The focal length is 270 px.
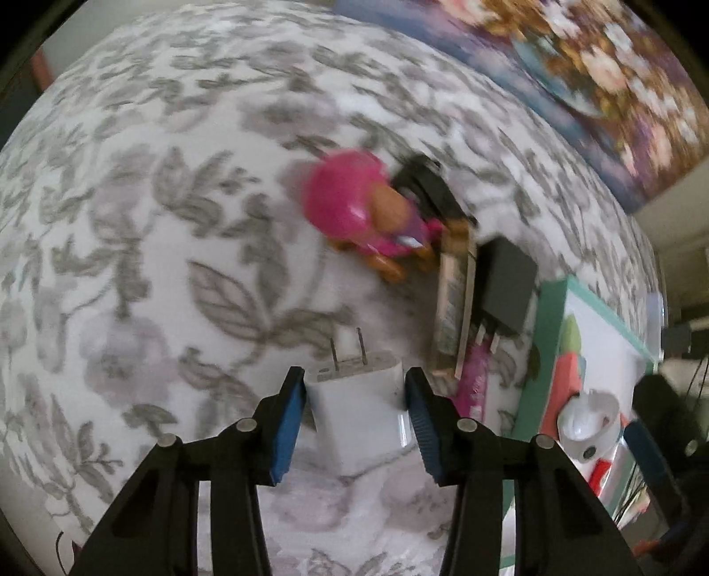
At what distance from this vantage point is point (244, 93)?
152 mm

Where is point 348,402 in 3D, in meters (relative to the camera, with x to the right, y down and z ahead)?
(-0.002, 0.038, 0.102)

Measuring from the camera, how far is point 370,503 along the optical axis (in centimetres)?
12.7

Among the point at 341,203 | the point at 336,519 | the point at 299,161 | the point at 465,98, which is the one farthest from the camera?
the point at 465,98

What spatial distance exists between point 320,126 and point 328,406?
174mm

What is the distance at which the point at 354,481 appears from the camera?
128mm

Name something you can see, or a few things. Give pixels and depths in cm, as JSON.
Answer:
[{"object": "teal tray", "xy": [536, 363], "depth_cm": 15.4}, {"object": "patterned bar", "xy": [452, 310], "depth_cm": 12.7}, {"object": "floral bedspread", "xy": [133, 222], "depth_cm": 12.2}, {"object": "white charger", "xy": [359, 408], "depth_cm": 10.2}]

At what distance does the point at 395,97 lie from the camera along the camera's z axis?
0.18 m

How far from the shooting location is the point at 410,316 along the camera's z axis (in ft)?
0.49

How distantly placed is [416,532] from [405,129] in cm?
28.6

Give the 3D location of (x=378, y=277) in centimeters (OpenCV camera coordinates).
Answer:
(1.4, -1.5, 14.9)

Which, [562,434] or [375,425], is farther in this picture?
[562,434]

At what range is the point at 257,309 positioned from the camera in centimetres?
13.3

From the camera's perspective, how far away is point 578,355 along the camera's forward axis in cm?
15.4

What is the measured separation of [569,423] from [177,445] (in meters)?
0.21

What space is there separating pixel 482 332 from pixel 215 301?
14.7 cm

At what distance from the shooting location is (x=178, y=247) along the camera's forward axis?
12.8 cm
